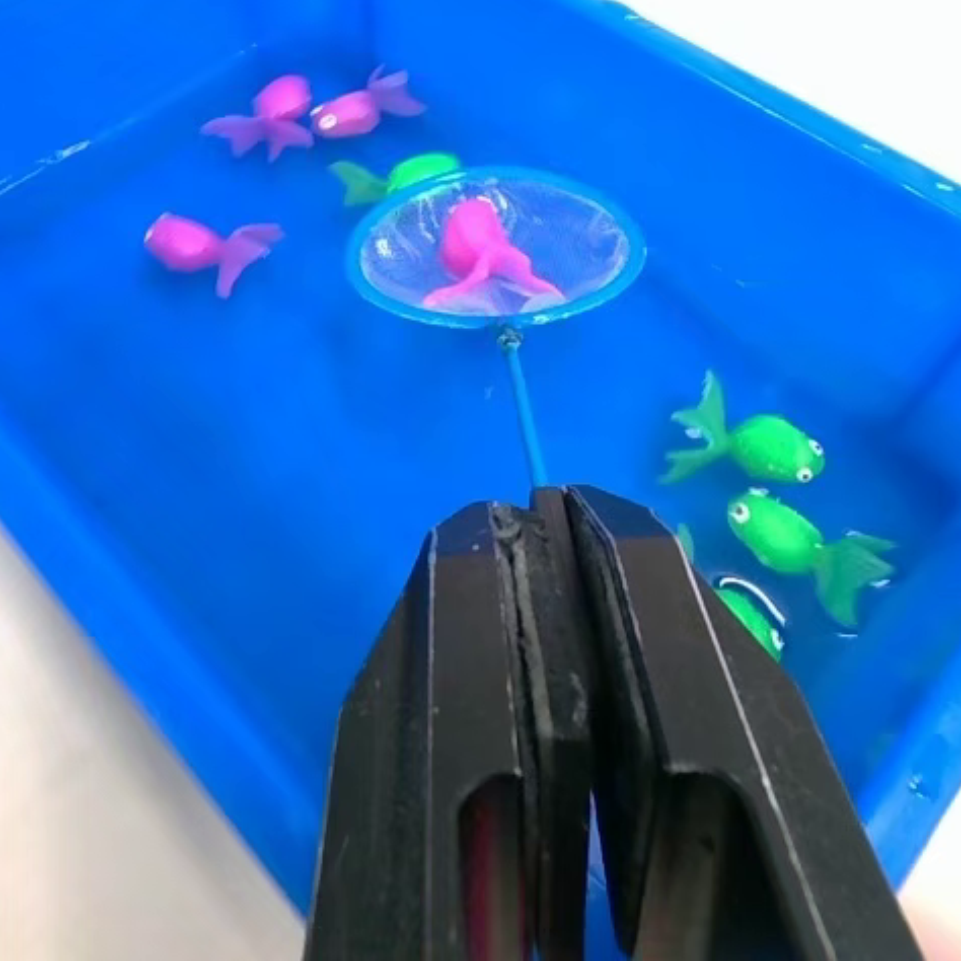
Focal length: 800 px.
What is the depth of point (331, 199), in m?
0.25
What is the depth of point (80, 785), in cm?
18.5
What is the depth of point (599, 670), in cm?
6.6
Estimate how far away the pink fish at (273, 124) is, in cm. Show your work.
True size ~ 3.1 cm
Opposite edges: (232, 151), (311, 101)
Size in the image = sqrt((311 - 232)**2 + (151 - 101)**2) = 93 px
Depth = focal length * true size / size in the image = 800 * 3.1 / 93 = 26.7 cm
